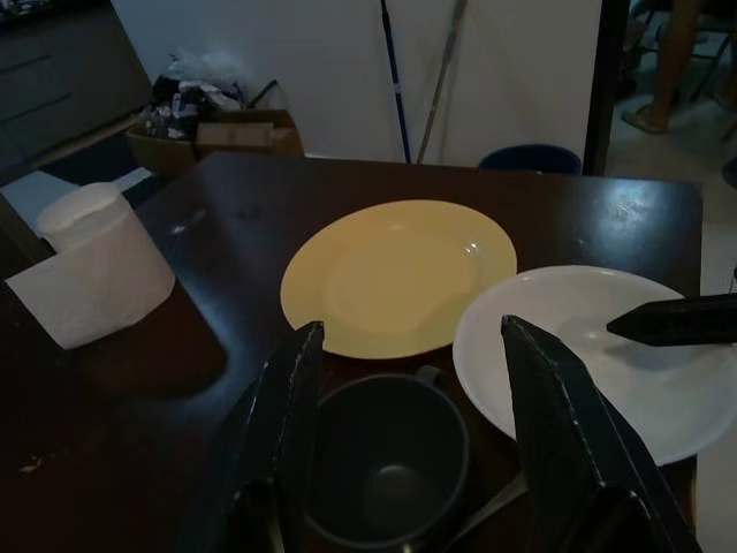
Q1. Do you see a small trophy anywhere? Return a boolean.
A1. False

